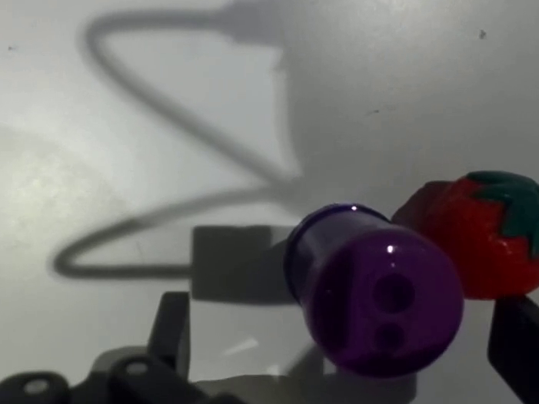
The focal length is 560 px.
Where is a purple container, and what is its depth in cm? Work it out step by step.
Pixel: (375, 287)
Endpoints: (333, 362), (402, 226)
Size in the image = sqrt((402 - 333)**2 + (362 - 226)**2) = 153 px
True size ~ 4.3 cm
Depth = focal length * true size / size in the image = 560 * 4.3 / 153 = 15.7 cm
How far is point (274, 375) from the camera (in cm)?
22.5
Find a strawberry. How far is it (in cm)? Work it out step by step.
Pixel: (491, 218)
Endpoints: (459, 179), (537, 286)
Size in the image = sqrt((537 - 459)**2 + (286 - 179)**2) = 132 px
True size ~ 4.2 cm
Depth = focal length * true size / size in the image = 560 * 4.2 / 132 = 17.8 cm
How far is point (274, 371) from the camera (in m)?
0.225
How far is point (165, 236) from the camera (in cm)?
21.1
